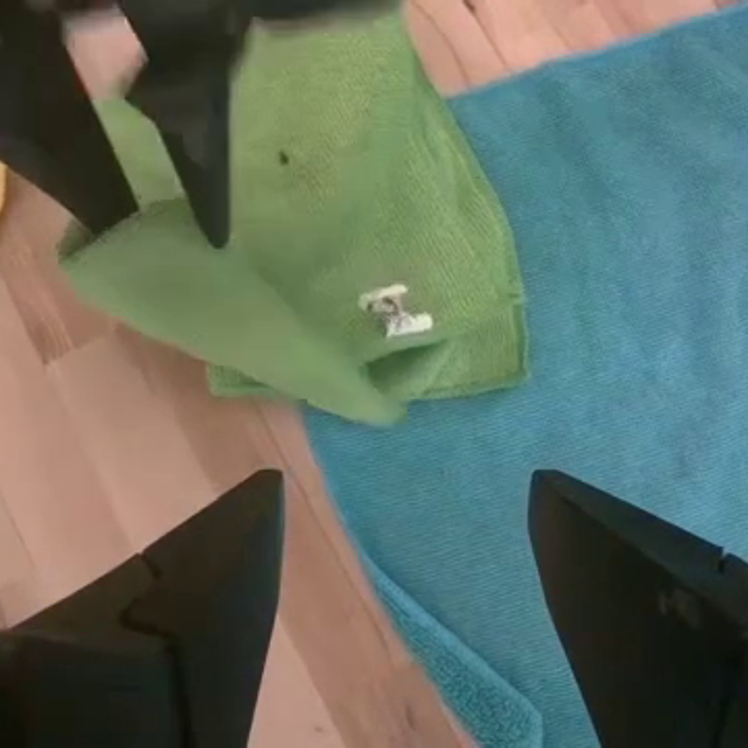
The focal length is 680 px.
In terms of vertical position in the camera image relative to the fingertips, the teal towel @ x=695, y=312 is further up.
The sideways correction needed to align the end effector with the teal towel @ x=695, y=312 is 6 inches to the right.
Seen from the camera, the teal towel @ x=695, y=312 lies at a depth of 12 inches.
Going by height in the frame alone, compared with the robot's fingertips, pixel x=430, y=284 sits higher.
